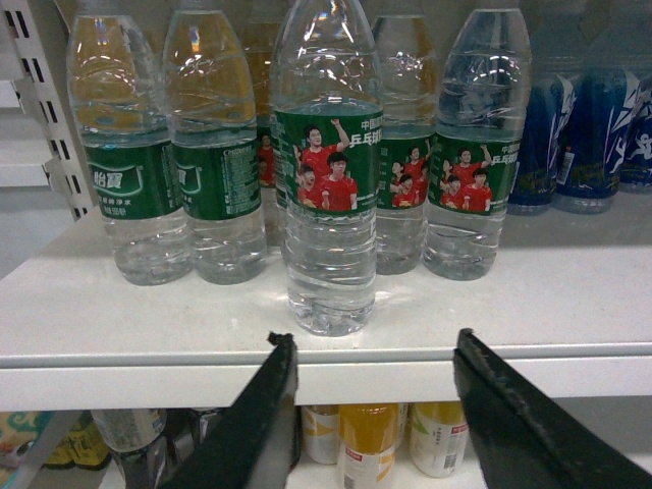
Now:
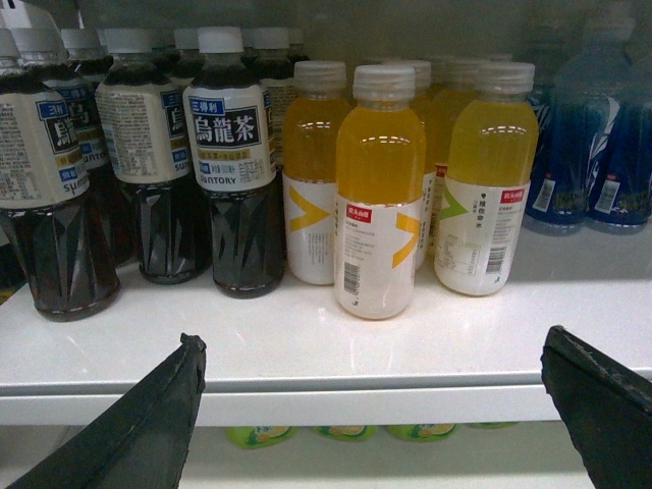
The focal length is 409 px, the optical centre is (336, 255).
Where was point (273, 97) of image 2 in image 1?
hidden
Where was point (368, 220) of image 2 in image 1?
[360, 460]
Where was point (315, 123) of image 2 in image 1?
hidden
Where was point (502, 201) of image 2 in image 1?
[453, 431]
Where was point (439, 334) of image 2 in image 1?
out of view
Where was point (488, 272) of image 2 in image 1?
[446, 467]
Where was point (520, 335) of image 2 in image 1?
out of view
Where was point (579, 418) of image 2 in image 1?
on the gripper
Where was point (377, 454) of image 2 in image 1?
out of view
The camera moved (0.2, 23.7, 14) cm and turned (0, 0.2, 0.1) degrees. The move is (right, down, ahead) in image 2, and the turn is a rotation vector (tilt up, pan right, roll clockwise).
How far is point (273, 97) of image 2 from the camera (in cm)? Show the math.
In image 1: hidden, so can't triangulate
Depth by eye: about 32.4 cm
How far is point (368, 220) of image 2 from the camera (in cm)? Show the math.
In image 1: (360, 460)
Lens distortion: small
Without the rotation = (360, 460) rotated by (0, -0.2, -0.1) degrees = (359, 460)
Parallax in y = 460 - 220 = 240 px
Pixels from centre = 460 - 255 = 205 px
Depth = (focal length * move down - pixels from centre * move ahead) / parallax = (409 * 23.7 - 205 * 14) / 240 = (9693.3 - 2870) / 240 = 6823.3 / 240 = 28.4 cm
